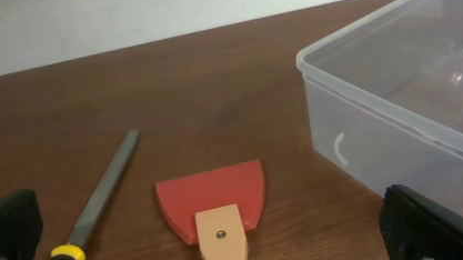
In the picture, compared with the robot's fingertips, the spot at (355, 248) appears lower.
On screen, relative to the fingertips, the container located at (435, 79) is higher.
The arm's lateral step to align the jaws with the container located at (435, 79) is 0.25 metres to the right.
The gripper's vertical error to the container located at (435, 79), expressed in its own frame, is 0.10 metres down.
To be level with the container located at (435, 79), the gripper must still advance 0.29 metres.
